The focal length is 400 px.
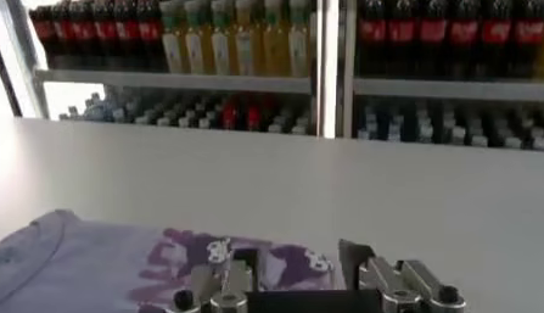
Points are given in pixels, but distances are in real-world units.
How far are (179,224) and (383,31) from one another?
77.9cm

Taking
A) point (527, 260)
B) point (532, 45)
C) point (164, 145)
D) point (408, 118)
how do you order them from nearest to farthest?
point (527, 260) < point (164, 145) < point (532, 45) < point (408, 118)

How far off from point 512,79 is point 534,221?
0.696 meters

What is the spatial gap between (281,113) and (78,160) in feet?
2.549

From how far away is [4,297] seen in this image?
0.301 metres

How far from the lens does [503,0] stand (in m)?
0.876

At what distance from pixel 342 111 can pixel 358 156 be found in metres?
0.541

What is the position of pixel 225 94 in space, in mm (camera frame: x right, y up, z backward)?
(-155, 211, -1374)

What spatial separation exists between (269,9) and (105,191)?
0.727 meters

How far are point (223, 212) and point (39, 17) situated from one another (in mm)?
1118

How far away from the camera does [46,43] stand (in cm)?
124.1

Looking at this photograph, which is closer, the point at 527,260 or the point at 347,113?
the point at 527,260

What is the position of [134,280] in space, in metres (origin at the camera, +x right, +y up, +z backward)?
(-0.107, -0.097, -0.314)

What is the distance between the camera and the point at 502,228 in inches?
14.26

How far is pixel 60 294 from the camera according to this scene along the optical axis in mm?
304

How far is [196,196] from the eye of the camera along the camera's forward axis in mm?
438

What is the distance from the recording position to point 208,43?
1112mm

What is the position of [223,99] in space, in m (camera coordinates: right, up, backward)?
(-0.162, 0.193, -1.367)

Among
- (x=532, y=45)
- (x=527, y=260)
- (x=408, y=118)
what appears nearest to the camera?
(x=527, y=260)

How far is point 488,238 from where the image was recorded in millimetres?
351

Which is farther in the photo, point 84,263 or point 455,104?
point 455,104

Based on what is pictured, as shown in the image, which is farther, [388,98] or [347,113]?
[388,98]

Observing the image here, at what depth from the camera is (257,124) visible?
1143 mm
